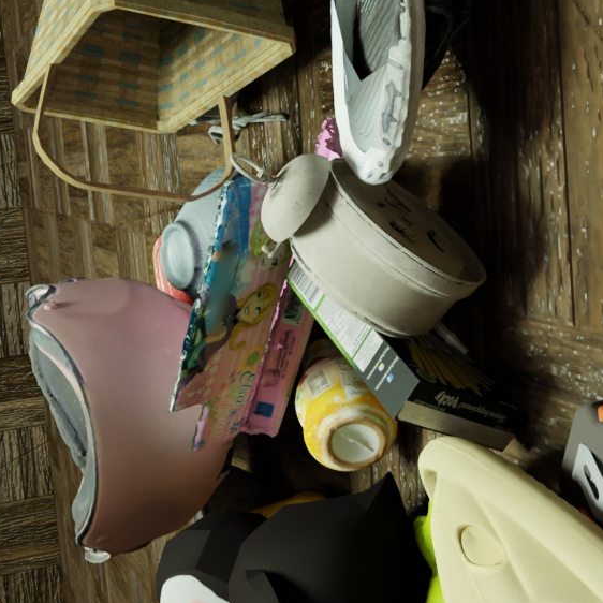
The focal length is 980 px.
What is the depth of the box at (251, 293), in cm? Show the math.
Edge pixels: (262, 181), (201, 444)
Actual span ≈ 18.3 cm
Apparent span = √((262 - 201)² + (444 - 181)²) = 270 px
Distance from the camera = focal length · actual span / apparent span = 980 · 18.3 / 270 = 66.4 cm
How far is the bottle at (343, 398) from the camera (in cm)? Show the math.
Edge pixels: (309, 350), (388, 450)
Actual span ≈ 8.9 cm
Apparent span = √((388 - 309)² + (450 - 350)²) = 127 px
Distance from the camera = focal length · actual span / apparent span = 980 · 8.9 / 127 = 68.7 cm
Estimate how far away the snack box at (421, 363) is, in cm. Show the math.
Edge pixels: (290, 266), (504, 449)
Actual span ≈ 16.2 cm
Apparent span = √((504 - 290)² + (449 - 266)²) = 282 px
Distance from the camera = focal length · actual span / apparent span = 980 · 16.2 / 282 = 56.3 cm
